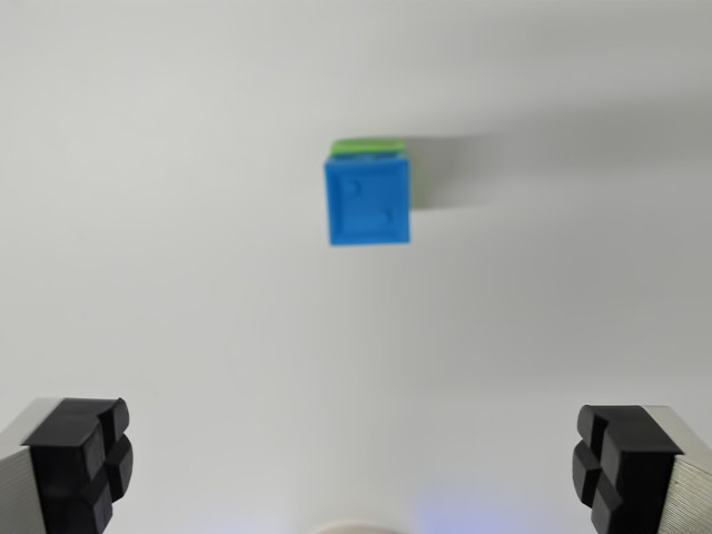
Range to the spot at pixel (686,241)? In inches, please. 18.5 in
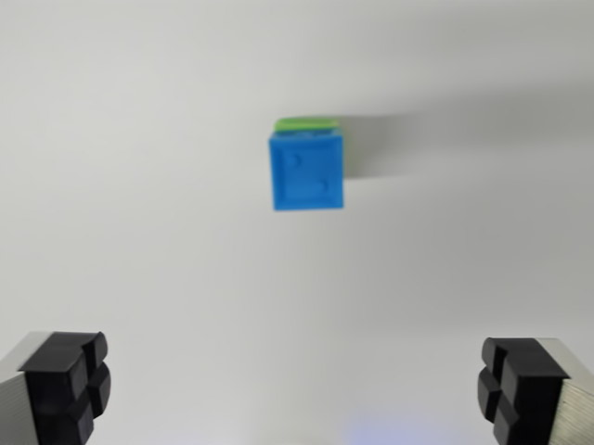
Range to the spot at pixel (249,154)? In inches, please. 17.4 in
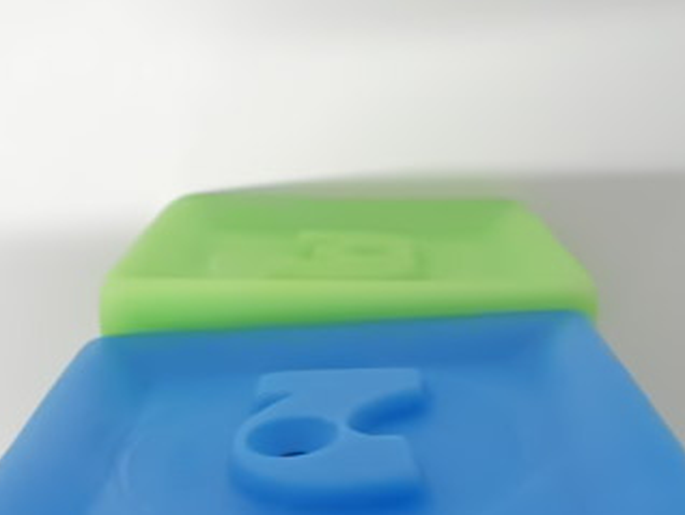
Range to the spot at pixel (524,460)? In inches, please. 3.2 in
